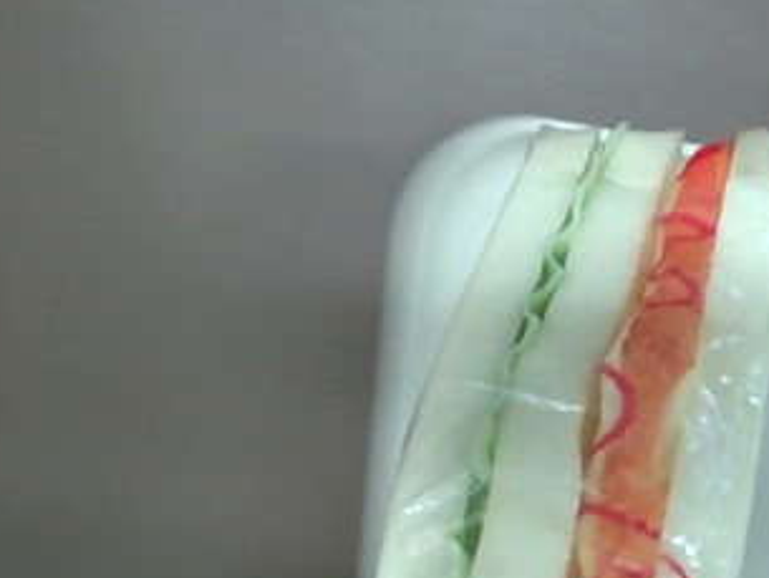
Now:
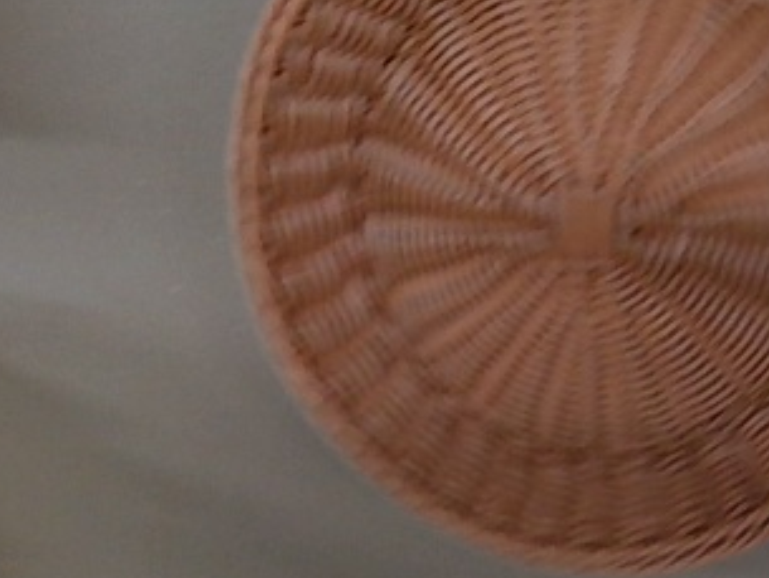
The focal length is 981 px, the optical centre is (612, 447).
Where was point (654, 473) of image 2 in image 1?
out of view
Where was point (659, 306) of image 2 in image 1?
out of view
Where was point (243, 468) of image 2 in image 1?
out of view
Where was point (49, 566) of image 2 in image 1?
out of view
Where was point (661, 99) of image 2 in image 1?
out of view
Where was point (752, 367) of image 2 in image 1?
out of view
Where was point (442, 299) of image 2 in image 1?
out of view
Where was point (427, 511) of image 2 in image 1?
out of view
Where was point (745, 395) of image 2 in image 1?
out of view
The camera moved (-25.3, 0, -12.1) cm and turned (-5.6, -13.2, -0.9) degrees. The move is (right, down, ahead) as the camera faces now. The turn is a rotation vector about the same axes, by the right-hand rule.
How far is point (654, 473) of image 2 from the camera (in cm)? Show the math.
In image 1: out of view, so can't triangulate
Depth by eye: about 45.0 cm
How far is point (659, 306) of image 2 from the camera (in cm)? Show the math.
In image 1: out of view, so can't triangulate
Depth by eye: about 43.2 cm
